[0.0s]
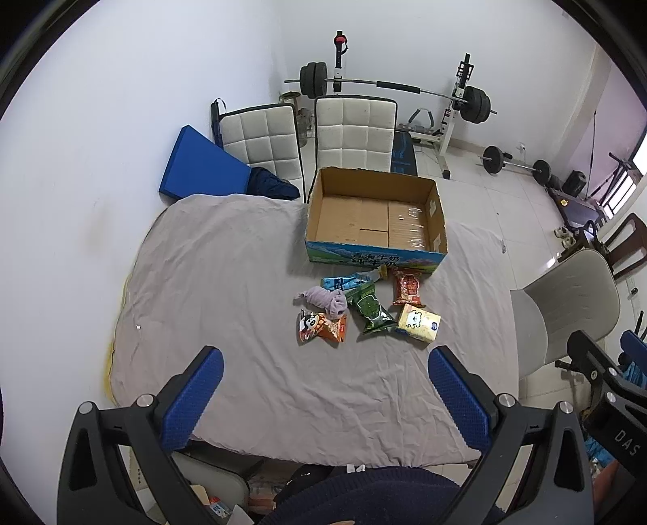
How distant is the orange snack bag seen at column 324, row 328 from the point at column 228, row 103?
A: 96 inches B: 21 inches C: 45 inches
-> C
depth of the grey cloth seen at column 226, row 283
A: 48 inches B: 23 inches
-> B
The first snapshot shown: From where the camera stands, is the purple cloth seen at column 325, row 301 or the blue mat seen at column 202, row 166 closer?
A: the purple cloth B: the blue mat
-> A
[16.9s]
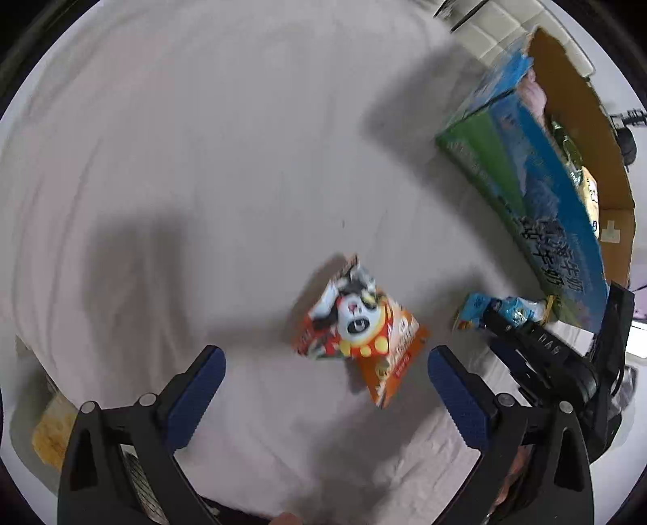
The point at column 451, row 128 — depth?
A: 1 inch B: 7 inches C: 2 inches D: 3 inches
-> B
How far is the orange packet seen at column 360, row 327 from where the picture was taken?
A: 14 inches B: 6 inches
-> B
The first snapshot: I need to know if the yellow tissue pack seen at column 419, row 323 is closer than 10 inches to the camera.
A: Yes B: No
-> B
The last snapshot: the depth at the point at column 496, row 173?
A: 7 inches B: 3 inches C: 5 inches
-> A
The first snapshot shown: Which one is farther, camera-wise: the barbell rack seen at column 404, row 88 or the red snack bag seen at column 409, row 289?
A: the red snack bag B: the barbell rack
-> B
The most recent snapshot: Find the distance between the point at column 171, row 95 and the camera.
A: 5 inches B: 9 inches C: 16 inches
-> A
